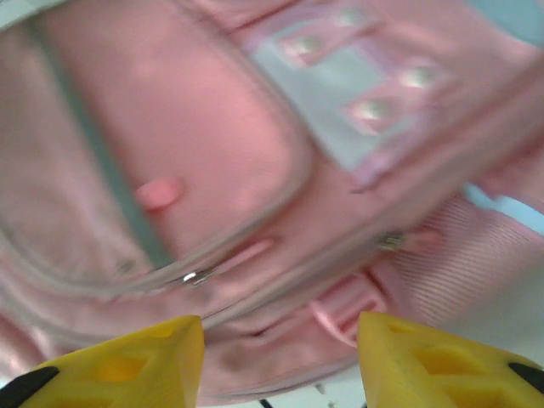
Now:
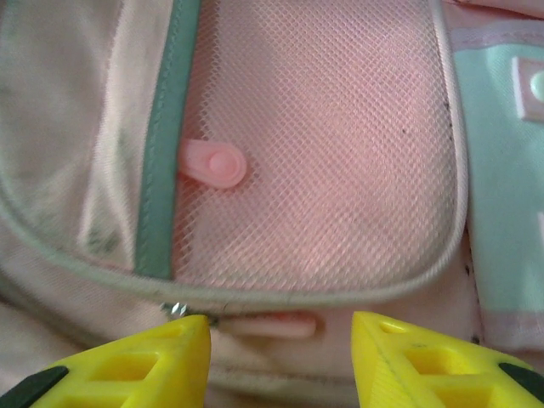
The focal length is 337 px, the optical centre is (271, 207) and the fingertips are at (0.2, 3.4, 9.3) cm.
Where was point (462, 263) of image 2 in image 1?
[321, 161]
